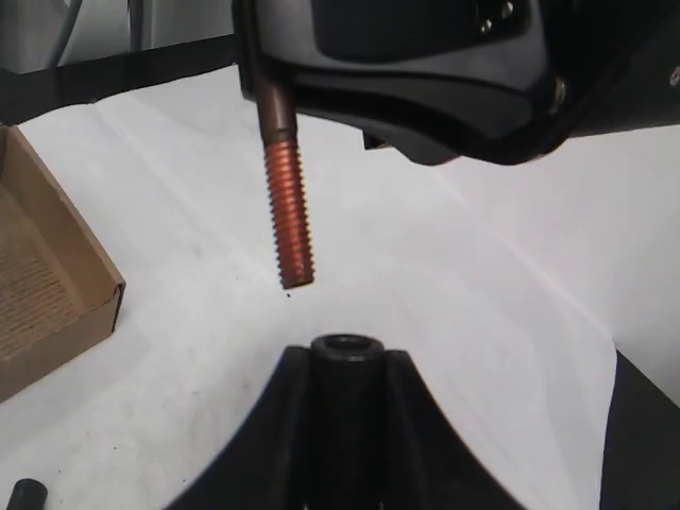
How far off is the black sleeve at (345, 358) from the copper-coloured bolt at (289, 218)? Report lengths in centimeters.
3.8 cm
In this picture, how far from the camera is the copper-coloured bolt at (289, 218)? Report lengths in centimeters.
12.1 cm
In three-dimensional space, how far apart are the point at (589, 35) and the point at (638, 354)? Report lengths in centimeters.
50.2 cm
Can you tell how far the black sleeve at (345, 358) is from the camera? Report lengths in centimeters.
9.8 cm
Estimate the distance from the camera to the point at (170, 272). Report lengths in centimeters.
38.8 cm
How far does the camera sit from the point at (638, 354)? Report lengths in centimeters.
53.3 cm
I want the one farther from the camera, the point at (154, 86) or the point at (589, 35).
the point at (154, 86)
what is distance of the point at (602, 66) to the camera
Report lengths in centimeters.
12.1 cm
